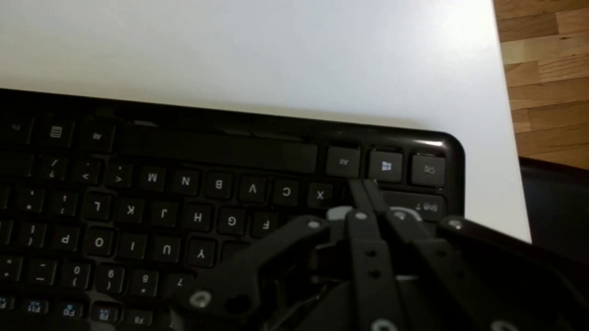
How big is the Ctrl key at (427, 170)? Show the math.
Actual size ≈ 1.9 cm
Opposite edges: (410, 169), (444, 172)
Size in pixels = √((444 − 410)² + (172 − 169)²) = 34 px
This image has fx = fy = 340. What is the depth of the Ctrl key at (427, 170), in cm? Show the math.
Depth = focal length × actual size / size in pixels = 340 × 1.9 / 34 = 19.0 cm
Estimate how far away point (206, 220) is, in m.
0.186
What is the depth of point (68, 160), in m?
0.192
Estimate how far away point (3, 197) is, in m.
0.189
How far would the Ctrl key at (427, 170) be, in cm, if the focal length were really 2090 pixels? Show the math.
Depth = focal length × actual size / size in pixels = 2090 × 1.9 / 34 = 116.8 cm
